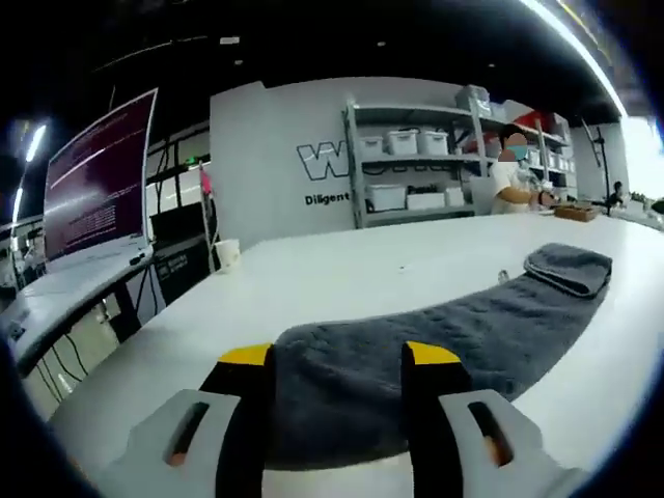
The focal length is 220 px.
How far away does pixel 238,154 sit from the point where this was shot?
=> 2.32 m
Can you tell if pixel 504,356 is closer to the camera than pixel 250,234? (yes/no)
=> yes
How far does pixel 513,203 lie from the point of view of this shot?
=> 1.15 m
